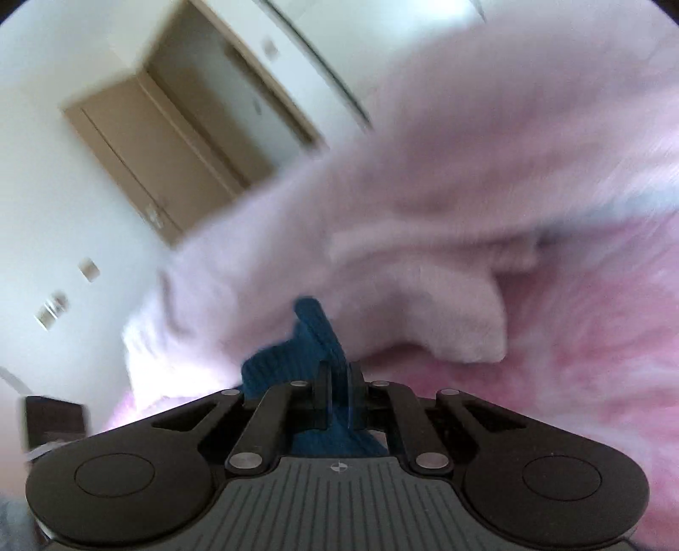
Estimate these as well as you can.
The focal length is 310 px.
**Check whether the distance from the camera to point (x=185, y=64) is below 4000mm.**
yes

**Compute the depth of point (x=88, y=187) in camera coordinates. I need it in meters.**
The estimated depth of point (x=88, y=187) from the camera is 1.400m.

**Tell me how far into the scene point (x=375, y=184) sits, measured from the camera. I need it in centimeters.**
From where the picture was taken, point (x=375, y=184) is about 24.5cm away.

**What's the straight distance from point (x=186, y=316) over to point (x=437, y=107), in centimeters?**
In the real scene, point (x=186, y=316) and point (x=437, y=107) are separated by 43.6cm, point to point.

